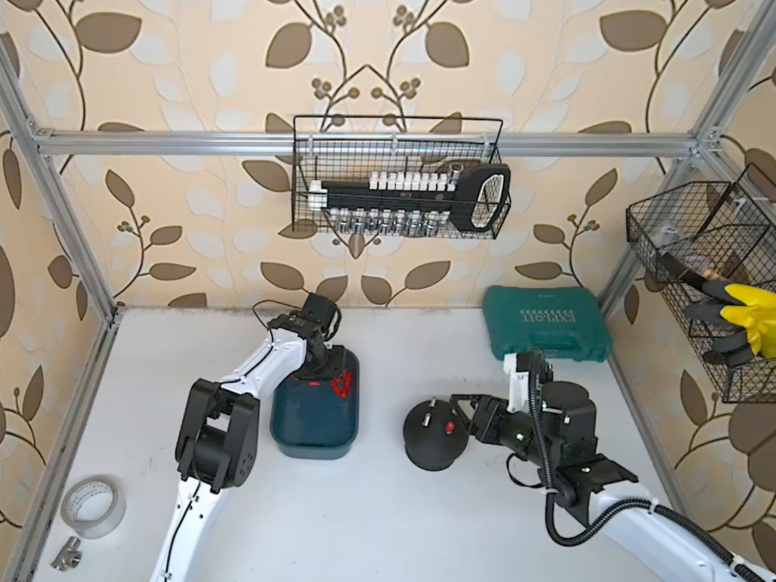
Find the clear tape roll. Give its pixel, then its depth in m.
(94, 505), 0.924 m
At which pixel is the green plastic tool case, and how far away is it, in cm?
(561, 322), 113.7 cm
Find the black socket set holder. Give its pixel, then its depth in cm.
(416, 202), 86.0 cm
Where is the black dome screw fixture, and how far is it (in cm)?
(428, 435), 90.3 cm
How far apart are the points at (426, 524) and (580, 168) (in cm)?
73.0
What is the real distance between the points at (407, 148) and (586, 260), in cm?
51.8
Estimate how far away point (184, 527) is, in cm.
66.9
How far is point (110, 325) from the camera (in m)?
1.235
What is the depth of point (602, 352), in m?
1.099
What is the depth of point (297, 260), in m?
1.162
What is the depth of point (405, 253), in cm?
114.3
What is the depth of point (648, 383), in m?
1.135
